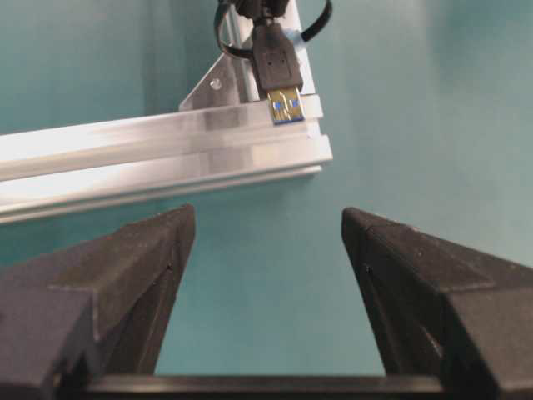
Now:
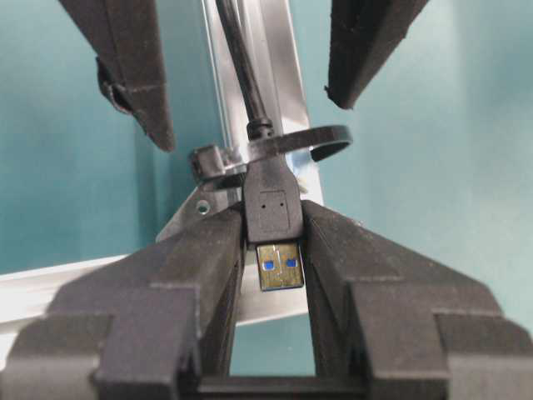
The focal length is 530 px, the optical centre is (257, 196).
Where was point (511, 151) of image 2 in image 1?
[466, 61]
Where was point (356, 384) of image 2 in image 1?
on the gripper
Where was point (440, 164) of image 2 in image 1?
[408, 70]
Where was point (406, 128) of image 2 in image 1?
[379, 42]
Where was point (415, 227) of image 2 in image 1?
[389, 119]
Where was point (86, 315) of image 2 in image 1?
on the gripper
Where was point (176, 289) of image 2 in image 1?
on the gripper
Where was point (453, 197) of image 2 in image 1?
[420, 96]
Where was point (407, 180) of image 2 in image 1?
[381, 82]
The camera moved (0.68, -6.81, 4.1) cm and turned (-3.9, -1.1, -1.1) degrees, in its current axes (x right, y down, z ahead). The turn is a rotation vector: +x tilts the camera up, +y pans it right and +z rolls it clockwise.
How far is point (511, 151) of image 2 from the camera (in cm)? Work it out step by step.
Same point in image 1: (466, 61)
Lens distortion: small
Without the rotation = (466, 61) rotated by (3.9, 1.1, 1.1) degrees = (485, 25)
Disparity in y = 25 - 151 = -126 px
Pixels from centre = 25 - 196 = -171 px
Depth = (focal length * move down - pixels from centre * move ahead) / disparity = (530 * (-6.81) - (-171) * 4.1) / (-126) = (-3609.3 - (-701.1)) / (-126) = -2908.2 / (-126) = 23.1 cm
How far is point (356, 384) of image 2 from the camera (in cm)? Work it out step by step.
Same point in image 1: it moves with the camera, so can't triangulate
Estimated depth ≈ 7.0 cm
